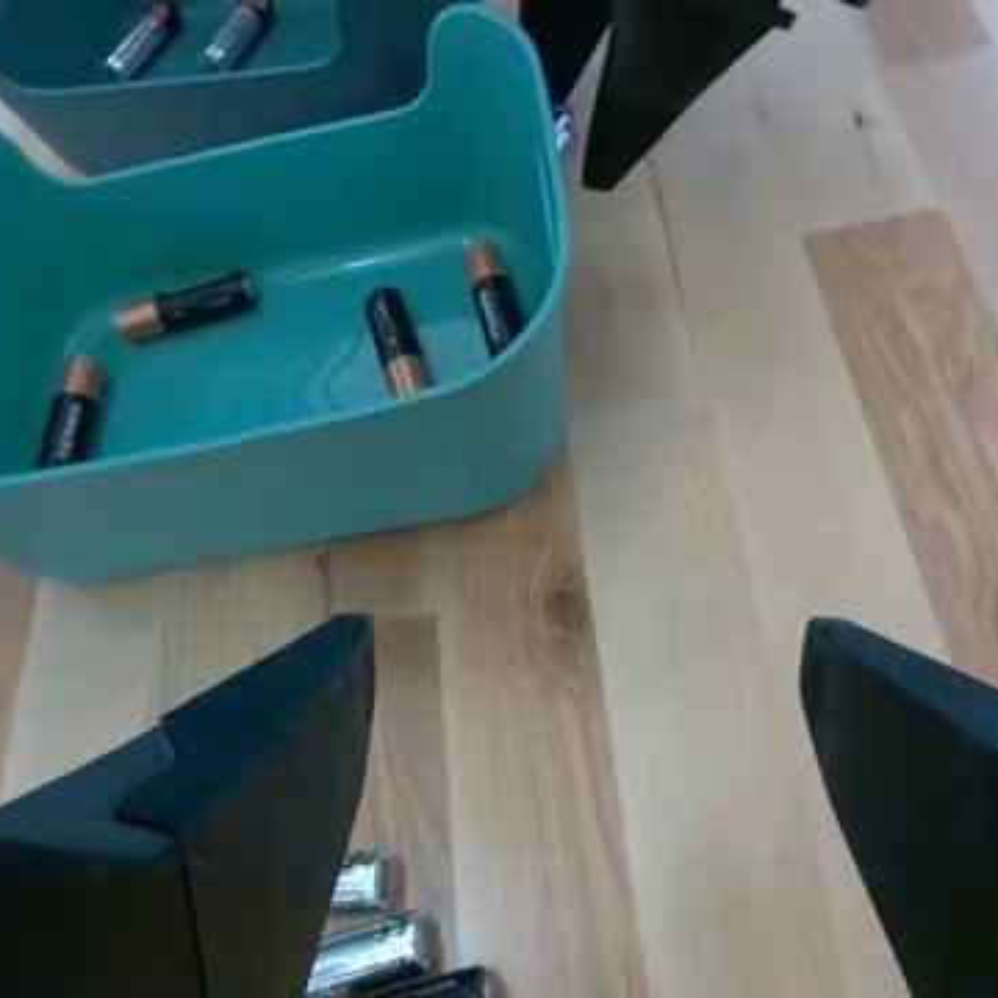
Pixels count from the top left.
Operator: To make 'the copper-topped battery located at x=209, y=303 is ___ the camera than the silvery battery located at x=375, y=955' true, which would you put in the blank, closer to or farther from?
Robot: farther from
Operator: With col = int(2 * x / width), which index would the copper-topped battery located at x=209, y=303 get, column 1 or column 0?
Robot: column 0
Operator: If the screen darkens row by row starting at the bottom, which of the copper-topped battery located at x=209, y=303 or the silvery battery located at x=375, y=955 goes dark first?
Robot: the silvery battery
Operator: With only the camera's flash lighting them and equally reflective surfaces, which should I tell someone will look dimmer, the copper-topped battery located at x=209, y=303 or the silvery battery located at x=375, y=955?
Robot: the copper-topped battery
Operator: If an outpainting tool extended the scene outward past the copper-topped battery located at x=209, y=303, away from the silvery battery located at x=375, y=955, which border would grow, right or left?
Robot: left
